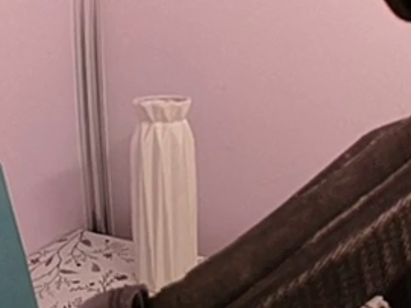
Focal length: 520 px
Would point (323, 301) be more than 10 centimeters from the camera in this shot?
Nope
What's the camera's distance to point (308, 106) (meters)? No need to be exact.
0.67 meters
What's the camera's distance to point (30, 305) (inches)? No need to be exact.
18 inches
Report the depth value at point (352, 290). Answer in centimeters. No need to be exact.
6 centimeters
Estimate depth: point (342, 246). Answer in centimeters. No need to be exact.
7 centimeters
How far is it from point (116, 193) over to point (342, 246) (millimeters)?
807 millimeters
